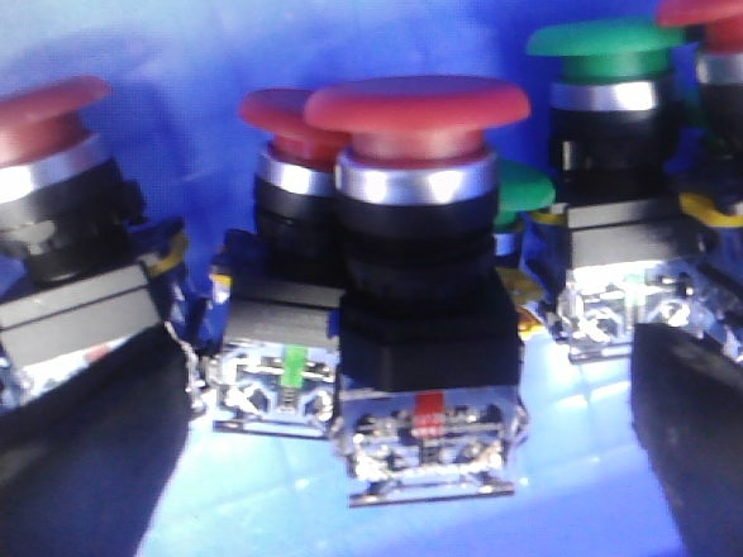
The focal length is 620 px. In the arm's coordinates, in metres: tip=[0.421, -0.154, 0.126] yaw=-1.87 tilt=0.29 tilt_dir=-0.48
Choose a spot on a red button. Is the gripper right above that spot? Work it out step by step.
Red button: at (415, 114)
Going straight down, the gripper lands at: (403, 405)
Error right in the image ≈ 0.000 m
Error up in the image ≈ 0.052 m
Image right, in the arm's axes = (cos(yaw), sin(yaw)) = (cos(-1.87), sin(-1.87)) = (-0.295, -0.956)
Image up, in the arm's axes = (-sin(yaw), cos(yaw)) = (0.956, -0.295)
Move = error right × image right + error up × image up = 0.000 × (-0.295, -0.956) + 0.052 × (0.956, -0.295) = (0.050, -0.015) m
Goal = tip + move = (0.421, -0.154) + (0.050, -0.015) = (0.471, -0.169) m
Distance to move = √(0.050² + (-0.015)²) = 0.052 m
Lined up (within 0.02 m)? 0.052 ≥ 0.02, so no
